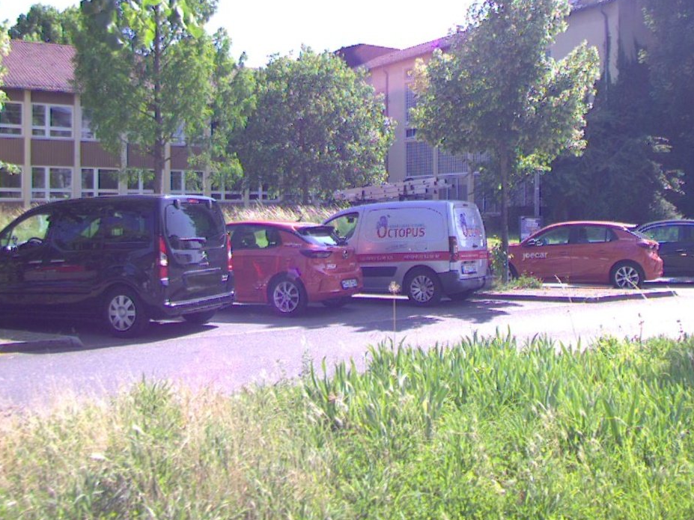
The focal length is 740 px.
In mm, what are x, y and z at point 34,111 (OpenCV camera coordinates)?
(-20034, -9141, 46305)

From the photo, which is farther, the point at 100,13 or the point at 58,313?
the point at 58,313

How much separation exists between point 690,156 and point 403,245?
35.8 meters

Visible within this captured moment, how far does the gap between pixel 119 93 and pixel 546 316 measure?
65.0ft

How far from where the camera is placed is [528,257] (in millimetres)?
15948

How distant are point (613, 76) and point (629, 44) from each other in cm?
255

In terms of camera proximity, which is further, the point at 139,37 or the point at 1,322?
the point at 1,322

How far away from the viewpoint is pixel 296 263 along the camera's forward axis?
11.0 meters

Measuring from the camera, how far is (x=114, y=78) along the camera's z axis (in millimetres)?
25713

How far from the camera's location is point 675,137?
41.6 meters

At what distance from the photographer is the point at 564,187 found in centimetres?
3497

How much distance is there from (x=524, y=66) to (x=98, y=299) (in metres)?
8.51

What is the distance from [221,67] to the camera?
3012 centimetres

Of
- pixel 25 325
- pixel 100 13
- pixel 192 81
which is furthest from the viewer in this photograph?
pixel 192 81

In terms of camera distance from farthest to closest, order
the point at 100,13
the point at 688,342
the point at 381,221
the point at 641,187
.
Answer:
1. the point at 641,187
2. the point at 381,221
3. the point at 688,342
4. the point at 100,13

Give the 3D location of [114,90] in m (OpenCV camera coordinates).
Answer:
(-8.31, -5.81, 25.80)

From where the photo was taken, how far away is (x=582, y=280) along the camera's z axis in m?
15.8

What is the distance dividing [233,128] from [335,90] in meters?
6.03

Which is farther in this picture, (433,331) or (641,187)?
(641,187)

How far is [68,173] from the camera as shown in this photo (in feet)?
144

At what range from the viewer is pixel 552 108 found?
44.9ft

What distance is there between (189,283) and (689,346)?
6.06 m

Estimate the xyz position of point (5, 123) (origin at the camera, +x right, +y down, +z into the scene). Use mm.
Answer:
(-19795, -7564, 41956)
